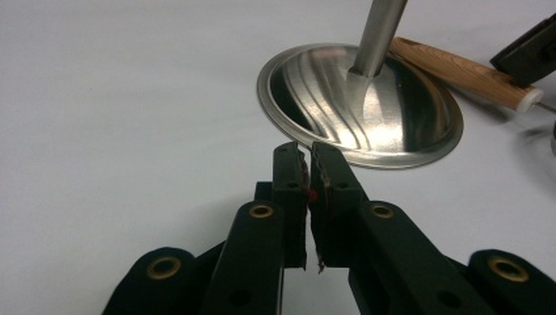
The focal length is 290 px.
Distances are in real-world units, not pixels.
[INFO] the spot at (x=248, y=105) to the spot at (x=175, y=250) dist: 141 mm
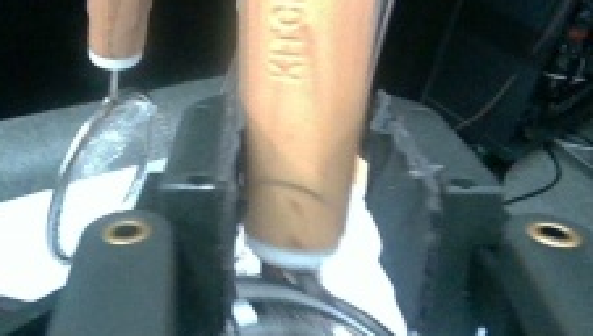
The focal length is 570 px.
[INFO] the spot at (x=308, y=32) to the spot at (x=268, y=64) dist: 9 mm
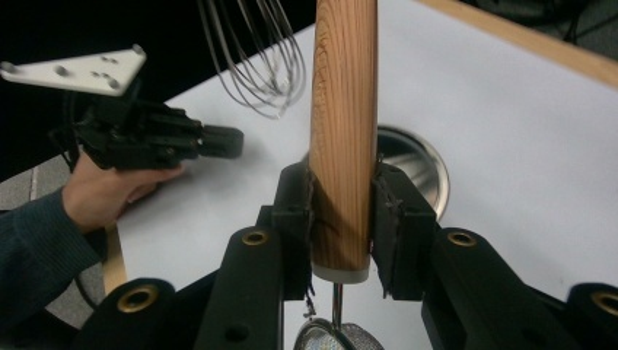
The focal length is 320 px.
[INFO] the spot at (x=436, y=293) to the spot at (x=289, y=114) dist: 341 mm
